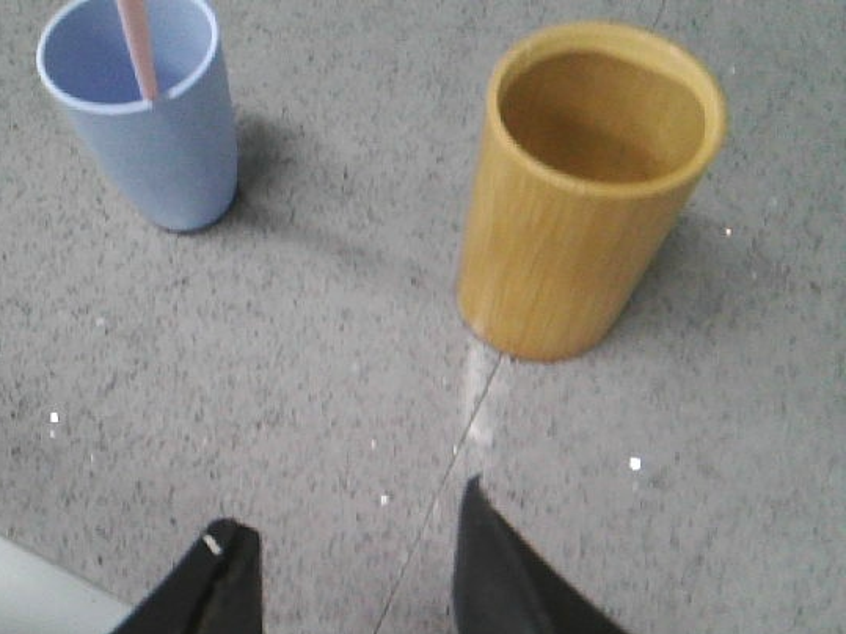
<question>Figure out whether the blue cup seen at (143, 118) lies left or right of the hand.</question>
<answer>Left.</answer>
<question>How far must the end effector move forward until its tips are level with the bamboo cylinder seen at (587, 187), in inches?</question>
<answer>6.4 inches.</answer>
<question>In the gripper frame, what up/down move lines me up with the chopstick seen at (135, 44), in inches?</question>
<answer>Up: 3.1 inches.</answer>
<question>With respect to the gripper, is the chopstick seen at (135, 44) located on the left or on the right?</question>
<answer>Left.</answer>
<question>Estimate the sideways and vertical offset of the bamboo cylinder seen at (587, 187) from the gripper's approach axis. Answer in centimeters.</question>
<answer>Right: 7.8 centimeters and up: 3.4 centimeters.</answer>
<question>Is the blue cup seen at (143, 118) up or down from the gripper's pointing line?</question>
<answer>Up.</answer>
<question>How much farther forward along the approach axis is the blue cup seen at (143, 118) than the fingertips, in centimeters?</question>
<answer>23.6 centimeters.</answer>
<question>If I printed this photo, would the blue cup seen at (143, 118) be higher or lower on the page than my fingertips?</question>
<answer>Higher.</answer>
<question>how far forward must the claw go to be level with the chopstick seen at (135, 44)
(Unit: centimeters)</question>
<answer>18.0 centimeters.</answer>
